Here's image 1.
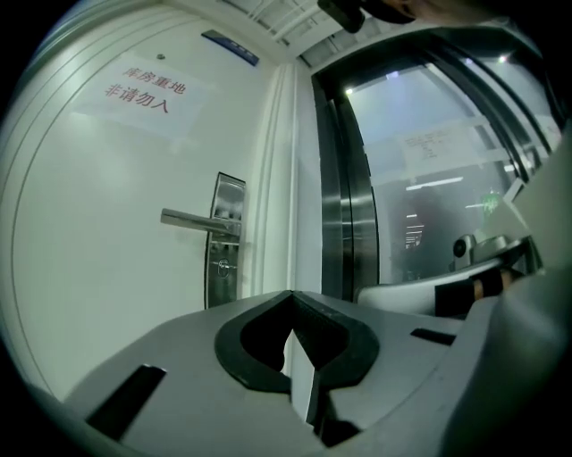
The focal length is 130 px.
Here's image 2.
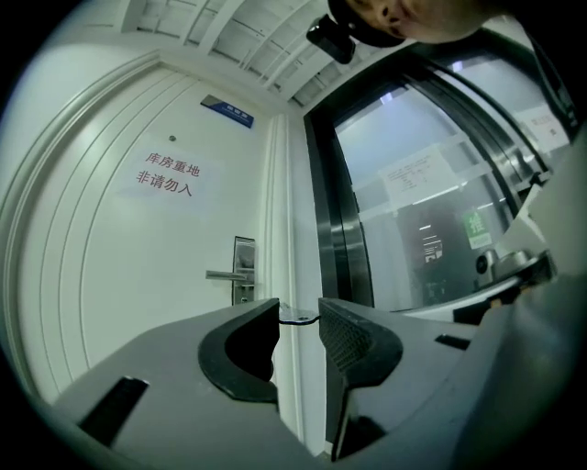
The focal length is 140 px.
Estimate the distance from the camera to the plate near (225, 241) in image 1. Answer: 26.3 centimeters.
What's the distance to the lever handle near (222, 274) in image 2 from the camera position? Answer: 31.8 centimeters.
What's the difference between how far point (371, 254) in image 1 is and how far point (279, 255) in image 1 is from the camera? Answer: 16.1 centimeters.
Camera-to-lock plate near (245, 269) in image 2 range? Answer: 41.8 centimeters.
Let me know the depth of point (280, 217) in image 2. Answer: 52.4 centimeters.
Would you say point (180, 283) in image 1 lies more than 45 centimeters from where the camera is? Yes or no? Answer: No.
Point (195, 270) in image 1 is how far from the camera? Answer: 22.0 centimeters.
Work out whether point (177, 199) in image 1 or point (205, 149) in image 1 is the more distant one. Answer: Point (205, 149) in image 1.
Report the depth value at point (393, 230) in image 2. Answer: 53.5 centimeters.
